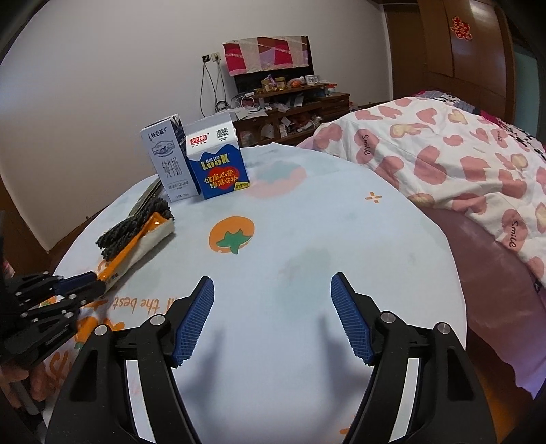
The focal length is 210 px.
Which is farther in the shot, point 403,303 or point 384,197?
point 384,197

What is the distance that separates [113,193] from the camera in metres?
1.670

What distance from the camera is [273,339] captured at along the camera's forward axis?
0.136 m

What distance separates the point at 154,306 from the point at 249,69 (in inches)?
81.56

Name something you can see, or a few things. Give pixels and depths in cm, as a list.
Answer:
- wrapper (137, 246): 20.8 cm

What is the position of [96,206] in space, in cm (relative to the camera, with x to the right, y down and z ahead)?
(-178.8, -17.6, 161.4)

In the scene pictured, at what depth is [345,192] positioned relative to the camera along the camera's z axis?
240mm

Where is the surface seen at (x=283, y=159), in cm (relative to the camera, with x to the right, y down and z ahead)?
(2.3, -10.7, 33.6)

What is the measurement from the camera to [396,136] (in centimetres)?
54.9

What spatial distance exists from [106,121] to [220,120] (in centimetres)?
189.3

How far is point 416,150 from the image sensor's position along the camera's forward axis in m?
0.490

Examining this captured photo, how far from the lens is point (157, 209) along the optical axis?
0.235 meters

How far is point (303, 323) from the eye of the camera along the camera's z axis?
14.1cm

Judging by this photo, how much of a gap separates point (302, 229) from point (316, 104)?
2079mm

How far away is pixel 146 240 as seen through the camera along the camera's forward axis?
0.216 metres

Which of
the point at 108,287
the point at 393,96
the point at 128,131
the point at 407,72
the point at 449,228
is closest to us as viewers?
the point at 108,287

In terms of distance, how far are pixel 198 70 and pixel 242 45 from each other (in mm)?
476

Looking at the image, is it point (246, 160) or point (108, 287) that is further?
point (246, 160)
